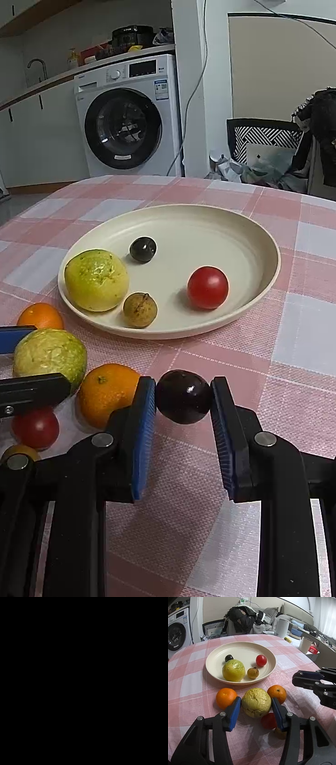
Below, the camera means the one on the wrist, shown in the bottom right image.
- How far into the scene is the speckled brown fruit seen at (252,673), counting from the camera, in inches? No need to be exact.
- about 7 in
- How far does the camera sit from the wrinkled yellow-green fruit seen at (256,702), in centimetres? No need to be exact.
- about 10 cm
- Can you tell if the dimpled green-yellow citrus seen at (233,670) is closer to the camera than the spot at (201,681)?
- yes
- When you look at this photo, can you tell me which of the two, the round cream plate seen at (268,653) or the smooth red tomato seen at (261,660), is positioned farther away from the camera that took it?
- the round cream plate
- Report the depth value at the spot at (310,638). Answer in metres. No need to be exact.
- about 0.92 m
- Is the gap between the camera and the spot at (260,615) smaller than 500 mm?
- no
